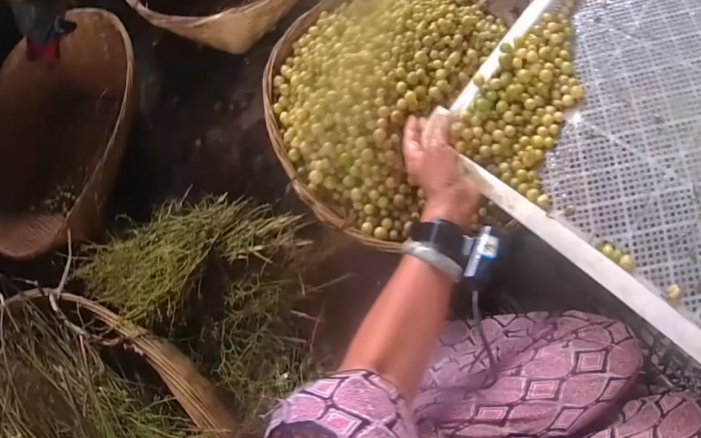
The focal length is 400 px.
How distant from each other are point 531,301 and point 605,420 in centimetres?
32.6

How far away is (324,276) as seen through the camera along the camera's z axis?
727 mm

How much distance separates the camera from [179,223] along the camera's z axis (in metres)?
0.595

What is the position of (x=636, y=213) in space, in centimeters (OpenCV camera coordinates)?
(30.6, -0.4, 34.7)

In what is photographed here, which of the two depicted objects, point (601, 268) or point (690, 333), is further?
point (601, 268)

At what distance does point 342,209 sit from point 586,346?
15.34 inches

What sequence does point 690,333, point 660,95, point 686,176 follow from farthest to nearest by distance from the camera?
point 660,95, point 686,176, point 690,333

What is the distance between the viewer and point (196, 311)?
1.994 feet

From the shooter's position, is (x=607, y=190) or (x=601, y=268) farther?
(x=607, y=190)

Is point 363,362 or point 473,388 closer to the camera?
point 363,362

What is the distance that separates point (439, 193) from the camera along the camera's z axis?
0.421m

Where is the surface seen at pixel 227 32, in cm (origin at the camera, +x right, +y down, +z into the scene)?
(-25.7, -34.8, 68.5)

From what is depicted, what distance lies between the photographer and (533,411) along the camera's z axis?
0.370 meters

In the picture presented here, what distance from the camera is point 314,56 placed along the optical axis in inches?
24.50

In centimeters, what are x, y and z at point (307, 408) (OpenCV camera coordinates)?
(-3.8, 13.5, 26.4)

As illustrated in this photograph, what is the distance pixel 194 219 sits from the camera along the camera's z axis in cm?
61.5

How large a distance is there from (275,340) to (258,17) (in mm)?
588

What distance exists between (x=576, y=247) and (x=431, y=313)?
0.165 meters

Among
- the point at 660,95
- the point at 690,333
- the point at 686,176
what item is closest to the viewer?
the point at 690,333

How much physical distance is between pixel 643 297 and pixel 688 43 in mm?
340

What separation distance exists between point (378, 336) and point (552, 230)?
214 millimetres

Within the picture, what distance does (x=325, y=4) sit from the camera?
68.9cm

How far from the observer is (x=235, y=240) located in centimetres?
62.9
